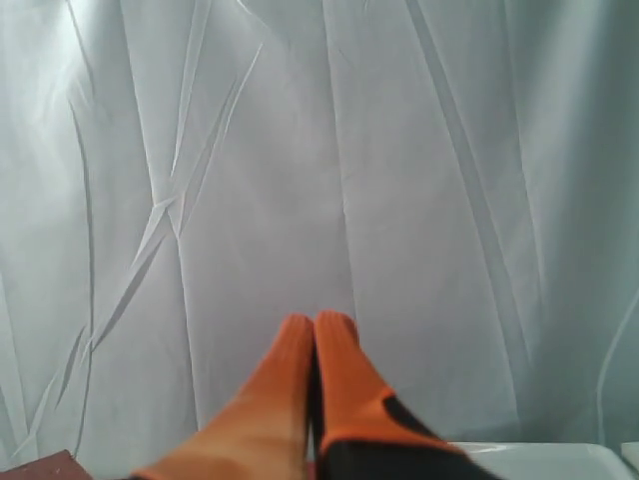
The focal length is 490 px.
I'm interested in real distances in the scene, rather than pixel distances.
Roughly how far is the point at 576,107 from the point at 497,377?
381 millimetres

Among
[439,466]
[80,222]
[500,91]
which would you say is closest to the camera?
[439,466]

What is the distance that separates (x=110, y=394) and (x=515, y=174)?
66.3cm

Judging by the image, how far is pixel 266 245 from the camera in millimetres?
703

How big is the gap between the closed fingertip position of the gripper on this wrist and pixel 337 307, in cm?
59.1

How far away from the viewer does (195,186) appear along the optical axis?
2.311 ft

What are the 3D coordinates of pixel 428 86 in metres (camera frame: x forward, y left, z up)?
(0.665, -0.149, 0.178)

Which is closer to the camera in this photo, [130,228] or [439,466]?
[439,466]

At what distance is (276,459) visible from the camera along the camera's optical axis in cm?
6.2

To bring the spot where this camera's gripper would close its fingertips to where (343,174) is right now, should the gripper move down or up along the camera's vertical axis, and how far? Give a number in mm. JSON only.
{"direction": "up", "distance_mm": 94}

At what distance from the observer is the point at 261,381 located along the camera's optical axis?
8.5 cm

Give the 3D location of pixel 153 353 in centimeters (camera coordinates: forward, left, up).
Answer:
(72.7, 24.2, -19.8)

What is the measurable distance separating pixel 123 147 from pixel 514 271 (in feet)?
1.90

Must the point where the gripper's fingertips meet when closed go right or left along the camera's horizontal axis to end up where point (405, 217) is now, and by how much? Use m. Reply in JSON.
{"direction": "right", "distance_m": 0.124}

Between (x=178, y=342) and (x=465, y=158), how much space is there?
48.6 cm

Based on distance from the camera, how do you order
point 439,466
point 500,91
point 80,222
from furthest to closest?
point 80,222, point 500,91, point 439,466

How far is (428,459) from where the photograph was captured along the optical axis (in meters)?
0.06

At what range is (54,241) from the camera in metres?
0.73

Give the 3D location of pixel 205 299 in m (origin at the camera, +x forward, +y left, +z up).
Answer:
(0.714, 0.163, -0.117)

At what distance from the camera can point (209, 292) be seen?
71.3 cm

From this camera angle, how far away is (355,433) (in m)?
0.07

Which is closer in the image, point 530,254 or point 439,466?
point 439,466

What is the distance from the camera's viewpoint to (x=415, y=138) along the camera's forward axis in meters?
0.68

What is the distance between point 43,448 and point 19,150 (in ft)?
1.47

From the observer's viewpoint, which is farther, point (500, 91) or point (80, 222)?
point (80, 222)

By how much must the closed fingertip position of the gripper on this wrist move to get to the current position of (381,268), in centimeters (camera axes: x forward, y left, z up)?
(57.5, -9.1, -3.8)

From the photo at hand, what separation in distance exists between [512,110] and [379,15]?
217 mm
